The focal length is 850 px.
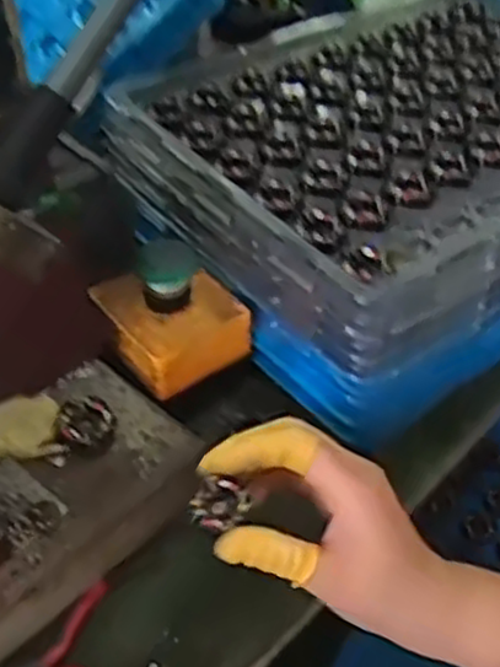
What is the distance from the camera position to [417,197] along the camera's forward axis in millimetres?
517

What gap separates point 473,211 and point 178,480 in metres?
0.244

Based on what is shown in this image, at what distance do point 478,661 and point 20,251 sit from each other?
0.983 ft

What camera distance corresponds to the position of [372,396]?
480 mm

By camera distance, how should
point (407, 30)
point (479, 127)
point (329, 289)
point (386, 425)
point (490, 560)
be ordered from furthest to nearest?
point (490, 560) → point (407, 30) → point (479, 127) → point (386, 425) → point (329, 289)

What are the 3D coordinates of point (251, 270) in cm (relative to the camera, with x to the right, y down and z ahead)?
(0.1, -3.7, 50.7)

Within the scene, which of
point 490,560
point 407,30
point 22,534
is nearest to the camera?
point 22,534

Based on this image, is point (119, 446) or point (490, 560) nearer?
point (119, 446)

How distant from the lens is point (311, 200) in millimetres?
511

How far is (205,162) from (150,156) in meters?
0.047

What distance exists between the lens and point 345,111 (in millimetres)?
589

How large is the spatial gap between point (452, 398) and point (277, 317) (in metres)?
0.126

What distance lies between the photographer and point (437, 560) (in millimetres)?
442

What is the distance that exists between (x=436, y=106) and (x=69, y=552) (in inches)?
15.34

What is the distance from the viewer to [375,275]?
0.461 metres

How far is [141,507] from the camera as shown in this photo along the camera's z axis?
44.1 cm

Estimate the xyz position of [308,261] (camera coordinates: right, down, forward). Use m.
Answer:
(0.033, -0.041, 0.475)

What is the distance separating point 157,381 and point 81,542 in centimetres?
11.2

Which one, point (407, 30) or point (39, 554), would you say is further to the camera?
point (407, 30)

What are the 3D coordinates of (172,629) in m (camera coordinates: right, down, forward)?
(-0.039, 0.152, 0.438)

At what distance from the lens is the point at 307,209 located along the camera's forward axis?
501 mm

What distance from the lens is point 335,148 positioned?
55.3 centimetres

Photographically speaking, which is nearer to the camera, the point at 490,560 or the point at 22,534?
the point at 22,534
